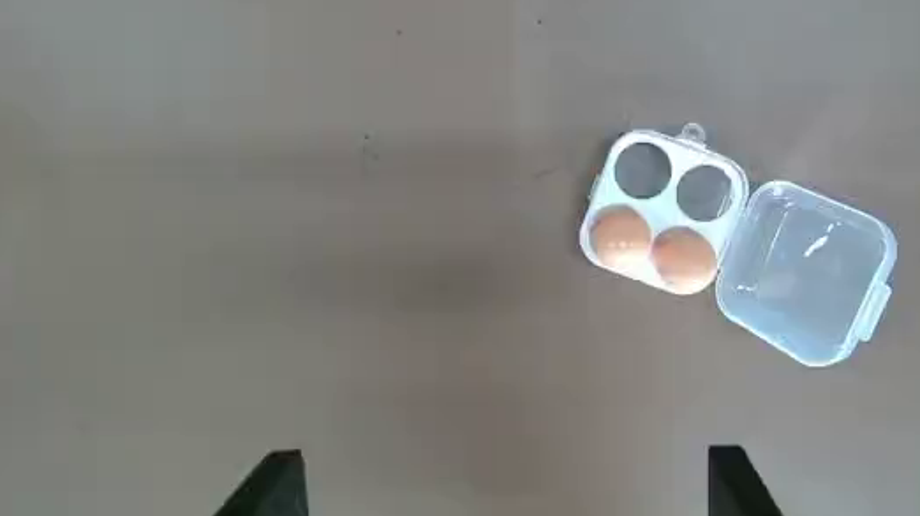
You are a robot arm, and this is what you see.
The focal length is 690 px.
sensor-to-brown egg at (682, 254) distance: 45.5 cm
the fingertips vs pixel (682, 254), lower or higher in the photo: lower
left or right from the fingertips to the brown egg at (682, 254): right
